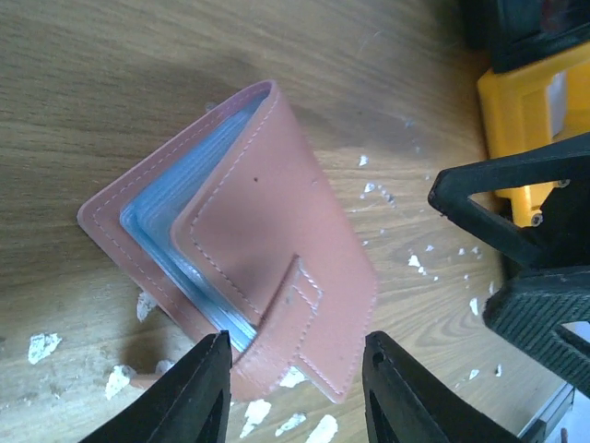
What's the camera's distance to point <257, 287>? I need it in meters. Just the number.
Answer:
0.106
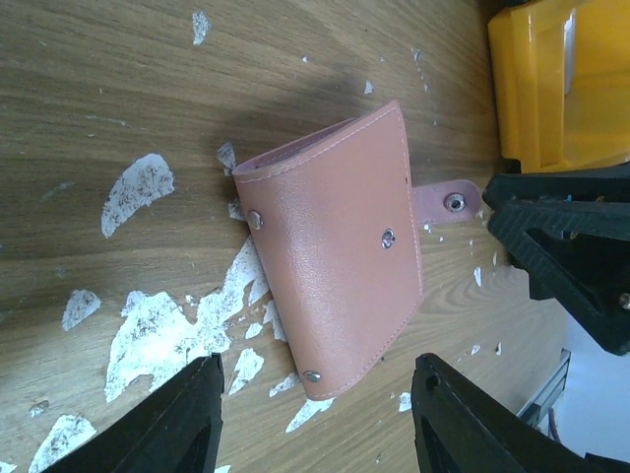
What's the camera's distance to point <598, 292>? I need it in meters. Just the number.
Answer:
0.164
